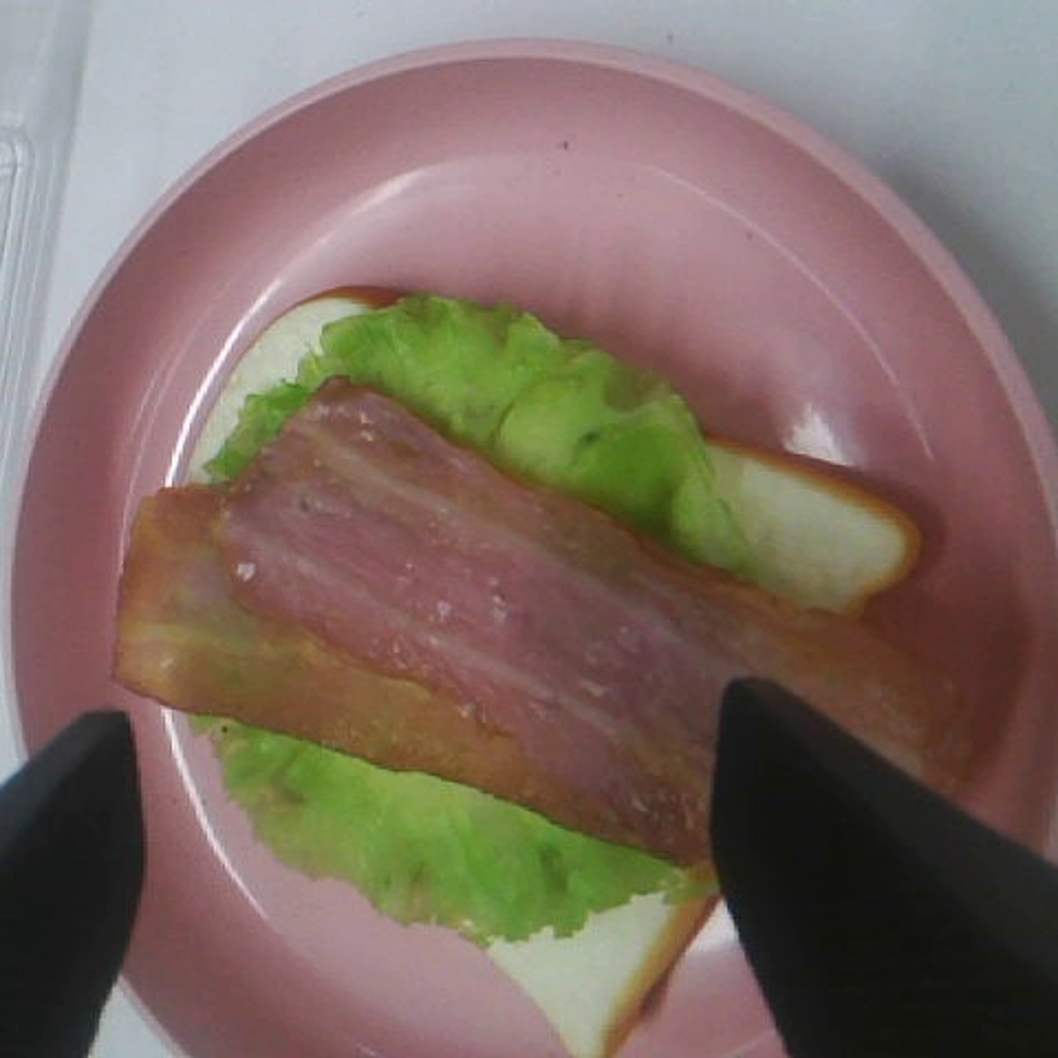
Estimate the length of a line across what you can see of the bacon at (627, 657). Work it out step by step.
Real size ≈ 15.3 cm
Edges: (152, 511), (960, 761)
Size in the image = √((960 - 152)² + (761 - 511)²) = 846 px
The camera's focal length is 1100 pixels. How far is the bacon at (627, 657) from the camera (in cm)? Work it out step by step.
Distance from the camera = focal length × real size / size in the image = 1100 × 15.3 / 846 = 19.9 cm
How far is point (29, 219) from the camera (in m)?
0.289
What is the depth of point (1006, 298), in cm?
18.5
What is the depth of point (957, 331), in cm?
16.2
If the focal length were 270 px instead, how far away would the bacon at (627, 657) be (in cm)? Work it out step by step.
Distance from the camera = focal length × real size / size in the image = 270 × 15.3 / 846 = 4.9 cm
